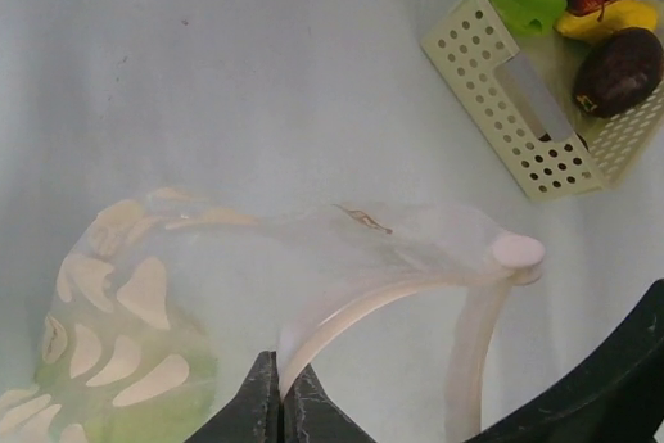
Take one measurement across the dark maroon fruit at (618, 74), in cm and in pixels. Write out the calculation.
True span ~ 7.0 cm
Edge pixels: (598, 44), (638, 103)
Span in the image = sqrt((638 - 598)**2 + (103 - 44)**2) = 71 px
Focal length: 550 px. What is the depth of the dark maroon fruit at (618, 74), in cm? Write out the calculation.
Depth = focal length * true span / span in the image = 550 * 7.0 / 71 = 54.2 cm
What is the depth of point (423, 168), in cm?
48.5
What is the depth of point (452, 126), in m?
0.51
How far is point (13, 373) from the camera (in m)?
0.33
